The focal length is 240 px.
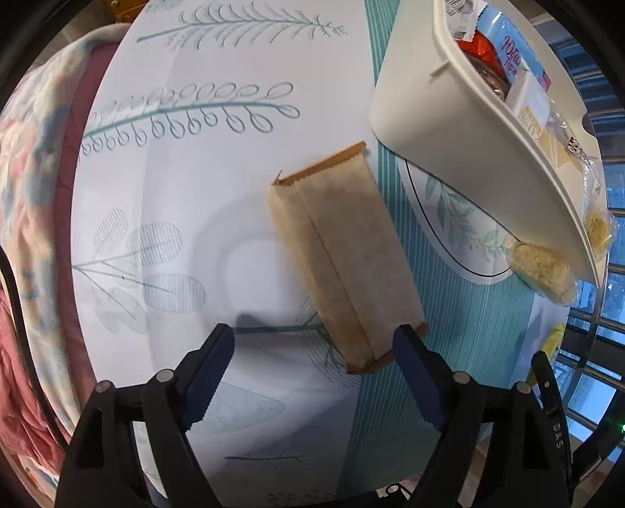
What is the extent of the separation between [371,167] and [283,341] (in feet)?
0.371

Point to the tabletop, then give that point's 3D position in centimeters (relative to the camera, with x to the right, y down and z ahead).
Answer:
[187, 164], at (-6.7, -5.4, 11.0)

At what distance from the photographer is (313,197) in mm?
121

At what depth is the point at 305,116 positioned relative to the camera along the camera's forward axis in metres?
0.119

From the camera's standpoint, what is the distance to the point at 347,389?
14.7 centimetres

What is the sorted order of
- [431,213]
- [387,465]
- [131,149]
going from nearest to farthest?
1. [131,149]
2. [431,213]
3. [387,465]

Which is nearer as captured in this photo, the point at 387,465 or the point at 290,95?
the point at 290,95

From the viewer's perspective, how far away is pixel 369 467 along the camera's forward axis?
0.167 meters

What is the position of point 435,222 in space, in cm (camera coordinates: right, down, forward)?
(8.3, -2.9, 14.4)

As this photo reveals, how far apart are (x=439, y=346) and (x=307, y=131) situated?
0.572 ft

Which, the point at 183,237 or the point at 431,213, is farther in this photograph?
the point at 431,213

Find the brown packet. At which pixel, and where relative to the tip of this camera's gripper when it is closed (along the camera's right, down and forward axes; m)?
[344, 257], offset (0.018, -0.039, -0.003)

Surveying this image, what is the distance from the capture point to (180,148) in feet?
0.351

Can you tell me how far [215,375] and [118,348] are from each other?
9.6 cm

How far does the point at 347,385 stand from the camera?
14.7 centimetres

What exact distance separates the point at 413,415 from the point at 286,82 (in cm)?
26.7

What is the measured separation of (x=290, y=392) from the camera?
5.49 inches

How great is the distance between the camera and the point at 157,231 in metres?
0.111

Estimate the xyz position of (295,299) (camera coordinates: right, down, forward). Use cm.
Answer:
(-0.9, 1.9, 13.2)
